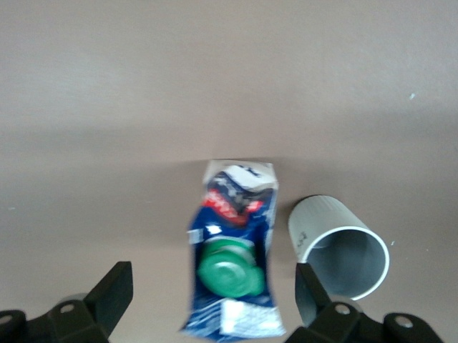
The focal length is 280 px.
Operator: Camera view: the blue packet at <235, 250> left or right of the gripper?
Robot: Right
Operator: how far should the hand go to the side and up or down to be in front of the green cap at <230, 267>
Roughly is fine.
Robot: Right 1cm / up 1cm
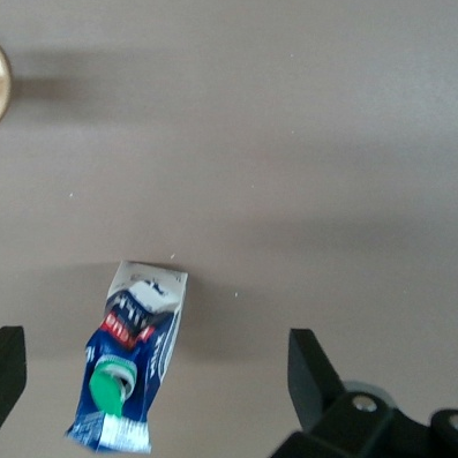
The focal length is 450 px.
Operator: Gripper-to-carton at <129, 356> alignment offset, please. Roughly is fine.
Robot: Left 3cm / down 7cm
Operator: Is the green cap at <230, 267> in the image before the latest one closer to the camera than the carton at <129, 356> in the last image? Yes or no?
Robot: Yes
